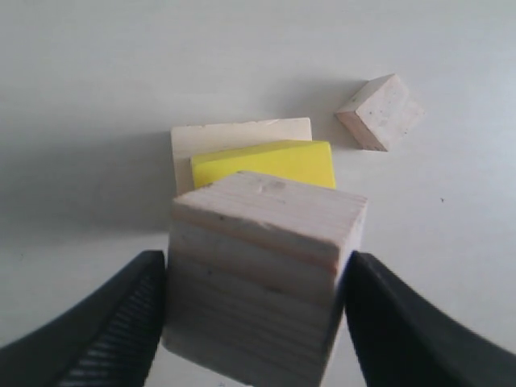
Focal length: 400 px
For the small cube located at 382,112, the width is 5.0 centimeters.
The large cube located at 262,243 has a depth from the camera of 9.8 centimeters.
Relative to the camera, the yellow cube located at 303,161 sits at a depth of 16.9 centimeters.
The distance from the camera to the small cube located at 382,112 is 27.7 centimeters.
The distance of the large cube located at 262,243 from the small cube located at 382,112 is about 20.7 centimeters.
